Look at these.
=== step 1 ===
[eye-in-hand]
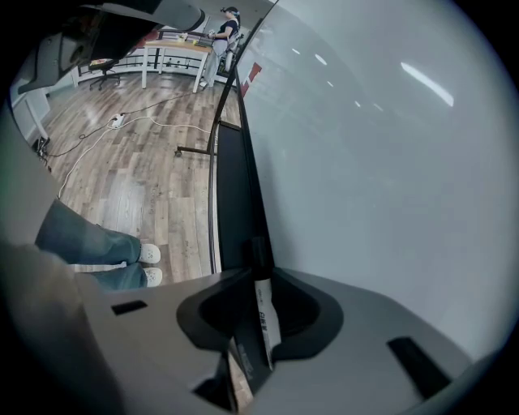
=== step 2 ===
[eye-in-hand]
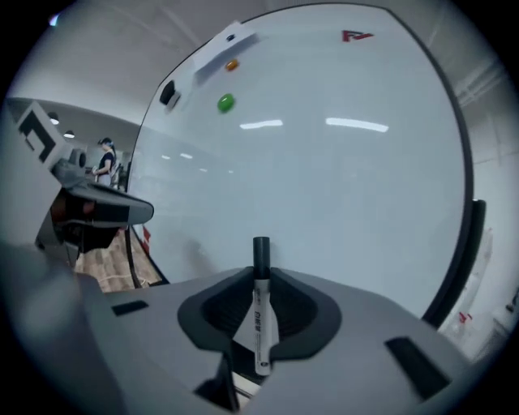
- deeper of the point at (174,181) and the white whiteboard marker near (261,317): The point at (174,181)
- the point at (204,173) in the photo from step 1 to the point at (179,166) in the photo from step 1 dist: 10 inches
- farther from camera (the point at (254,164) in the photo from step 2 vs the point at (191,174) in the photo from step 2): The point at (191,174) in the photo from step 2
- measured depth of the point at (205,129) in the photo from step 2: 7 inches
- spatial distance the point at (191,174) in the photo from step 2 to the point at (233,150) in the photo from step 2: 4 inches
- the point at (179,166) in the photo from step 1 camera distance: 40 inches
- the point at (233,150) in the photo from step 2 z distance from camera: 6 inches
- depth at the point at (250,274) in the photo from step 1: 4 inches
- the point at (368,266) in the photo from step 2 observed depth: 3 inches
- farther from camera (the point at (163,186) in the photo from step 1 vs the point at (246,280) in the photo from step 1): The point at (163,186) in the photo from step 1
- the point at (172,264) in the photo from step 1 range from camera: 28 inches
